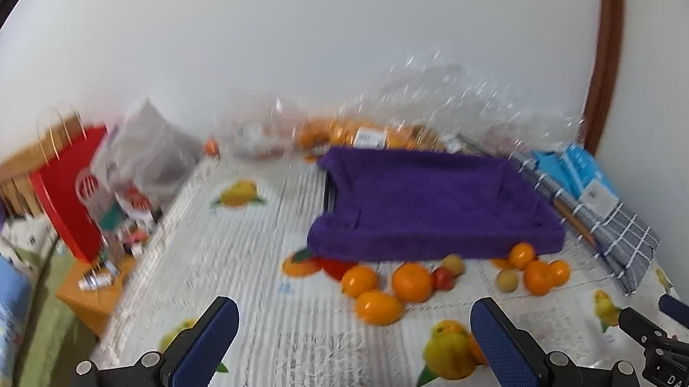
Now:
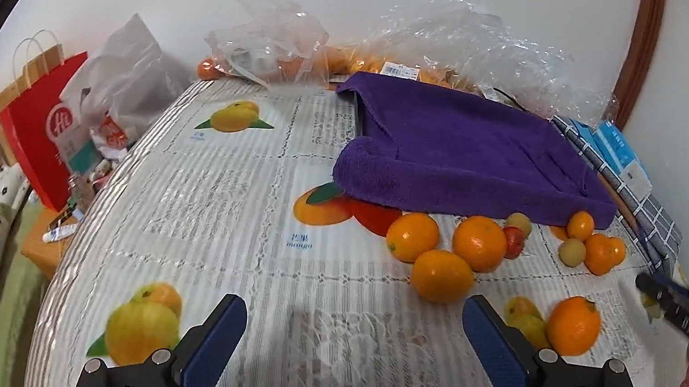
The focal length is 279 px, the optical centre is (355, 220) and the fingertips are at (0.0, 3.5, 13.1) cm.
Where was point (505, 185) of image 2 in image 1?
[439, 236]
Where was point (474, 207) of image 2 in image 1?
[415, 254]
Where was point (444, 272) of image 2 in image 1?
[376, 306]
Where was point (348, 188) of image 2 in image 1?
[317, 251]
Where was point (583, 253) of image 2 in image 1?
[518, 280]
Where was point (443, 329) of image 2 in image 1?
[380, 342]
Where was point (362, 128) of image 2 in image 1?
[333, 199]
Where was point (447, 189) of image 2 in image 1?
[391, 245]
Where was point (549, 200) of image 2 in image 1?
[488, 239]
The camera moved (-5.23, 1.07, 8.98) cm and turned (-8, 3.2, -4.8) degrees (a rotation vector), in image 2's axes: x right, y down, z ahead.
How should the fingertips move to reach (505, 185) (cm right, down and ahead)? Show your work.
Same point in image 1: (439, 236)
Lens distortion: too large to triangulate
Estimated depth: about 20.4 cm
Right of the camera: about 12.3 cm
Down from the camera: about -2.8 cm
Offset = (right, down, depth) - fingertips = (12.3, -2.8, 20.4) - (0.0, 3.5, 13.1) = (12.3, -6.3, 7.3) cm
Between the fingers? no
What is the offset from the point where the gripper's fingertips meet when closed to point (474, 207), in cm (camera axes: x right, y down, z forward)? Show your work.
Same point in image 1: (415, 254)
Lens distortion: too large to triangulate
Estimated depth: about 21.5 cm
Right of the camera: about 9.8 cm
Down from the camera: about -1.1 cm
Offset = (right, down, depth) - fingertips = (9.8, -1.1, 21.5) - (0.0, 3.5, 13.1) = (9.8, -4.6, 8.4) cm
Between the fingers? no
